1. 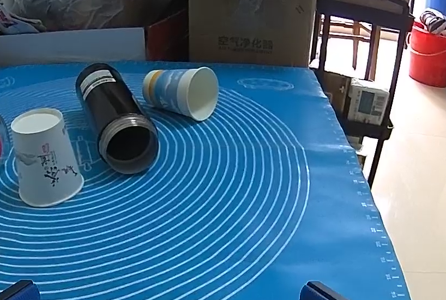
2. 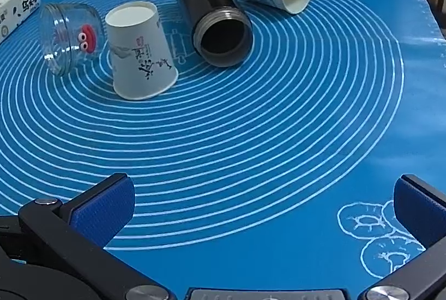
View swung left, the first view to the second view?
yes
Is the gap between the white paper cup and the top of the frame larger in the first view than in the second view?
yes
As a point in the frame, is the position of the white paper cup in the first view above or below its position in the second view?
below
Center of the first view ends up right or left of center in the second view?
right
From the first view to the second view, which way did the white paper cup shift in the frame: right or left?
right
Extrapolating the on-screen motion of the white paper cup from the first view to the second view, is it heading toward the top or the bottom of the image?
the top
